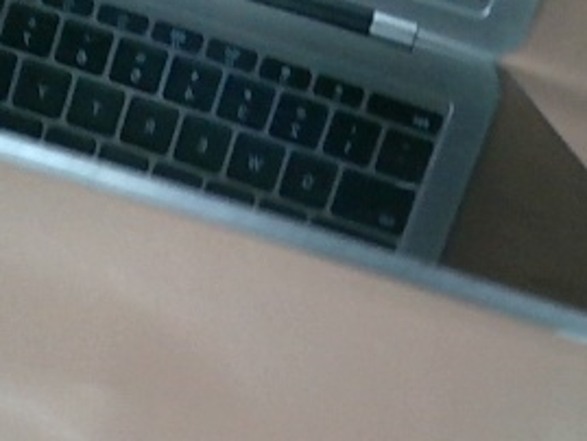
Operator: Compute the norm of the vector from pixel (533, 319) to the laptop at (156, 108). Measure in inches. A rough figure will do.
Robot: 7in
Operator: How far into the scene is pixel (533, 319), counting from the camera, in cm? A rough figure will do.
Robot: 36cm
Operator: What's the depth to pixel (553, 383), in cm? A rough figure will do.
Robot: 38cm
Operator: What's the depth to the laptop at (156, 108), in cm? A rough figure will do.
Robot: 32cm
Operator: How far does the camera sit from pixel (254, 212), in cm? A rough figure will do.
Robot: 34cm
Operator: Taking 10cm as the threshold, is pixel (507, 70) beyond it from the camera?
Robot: yes
